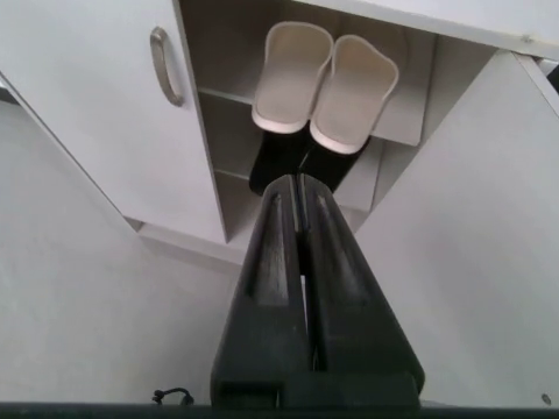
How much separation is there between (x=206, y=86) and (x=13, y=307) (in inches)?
35.45

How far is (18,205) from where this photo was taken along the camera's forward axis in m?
1.06

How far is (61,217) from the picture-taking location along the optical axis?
1048 millimetres

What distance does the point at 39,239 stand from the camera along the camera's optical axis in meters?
1.03

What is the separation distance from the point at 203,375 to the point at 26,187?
2.425 feet

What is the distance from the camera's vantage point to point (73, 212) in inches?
41.45

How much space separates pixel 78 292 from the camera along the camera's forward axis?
3.226 feet

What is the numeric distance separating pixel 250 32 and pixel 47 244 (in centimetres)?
83.3

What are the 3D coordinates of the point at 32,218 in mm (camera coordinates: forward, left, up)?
(1050, 698, -25)

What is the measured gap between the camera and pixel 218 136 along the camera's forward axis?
76.3 cm

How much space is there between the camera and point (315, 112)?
482 millimetres

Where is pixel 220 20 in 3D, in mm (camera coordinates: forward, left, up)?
(571, 89, 287)

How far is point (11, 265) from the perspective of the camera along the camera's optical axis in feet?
3.29

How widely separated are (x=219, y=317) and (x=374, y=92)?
696 mm

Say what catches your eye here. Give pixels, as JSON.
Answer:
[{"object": "cream slippers", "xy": [324, 76]}]
